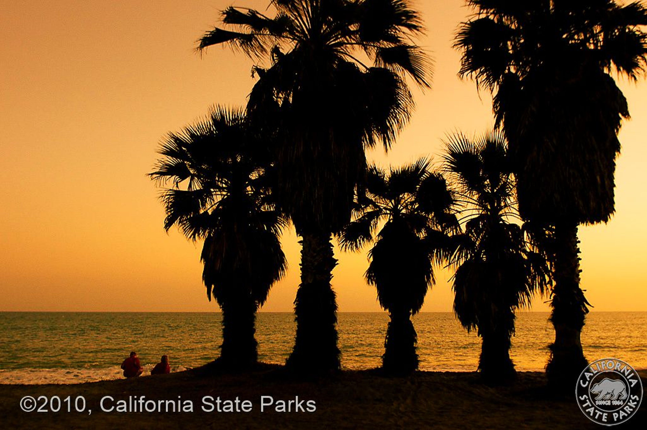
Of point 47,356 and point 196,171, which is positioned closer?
point 196,171

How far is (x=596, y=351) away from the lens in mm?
56094

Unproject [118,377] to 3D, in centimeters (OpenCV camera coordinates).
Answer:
(-1397, 1105, 3516)

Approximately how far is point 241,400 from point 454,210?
1038 cm

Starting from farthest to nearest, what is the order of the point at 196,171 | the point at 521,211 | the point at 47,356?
the point at 47,356 > the point at 196,171 > the point at 521,211

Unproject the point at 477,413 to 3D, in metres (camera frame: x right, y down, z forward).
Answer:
(3.76, 4.86, 12.61)

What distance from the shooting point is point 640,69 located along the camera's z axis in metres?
14.3

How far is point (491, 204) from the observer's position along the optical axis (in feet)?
60.0

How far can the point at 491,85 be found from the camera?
1586 cm

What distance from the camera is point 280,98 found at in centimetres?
1623

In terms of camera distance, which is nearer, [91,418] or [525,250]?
[91,418]

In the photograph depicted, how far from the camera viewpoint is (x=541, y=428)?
1076 cm

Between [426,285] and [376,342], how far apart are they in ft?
180

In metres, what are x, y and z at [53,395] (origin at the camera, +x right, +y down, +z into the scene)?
(-7.83, 5.24, 14.96)

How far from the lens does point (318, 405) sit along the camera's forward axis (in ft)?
43.5

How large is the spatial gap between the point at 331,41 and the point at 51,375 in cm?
3375

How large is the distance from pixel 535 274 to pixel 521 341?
200 ft

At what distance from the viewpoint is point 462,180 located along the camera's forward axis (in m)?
18.7

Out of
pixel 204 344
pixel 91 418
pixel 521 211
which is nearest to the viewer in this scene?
pixel 91 418

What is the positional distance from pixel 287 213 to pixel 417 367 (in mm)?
8679

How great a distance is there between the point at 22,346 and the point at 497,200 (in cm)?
6652

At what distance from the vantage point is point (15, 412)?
12.8 metres

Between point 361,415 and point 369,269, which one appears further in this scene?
point 369,269
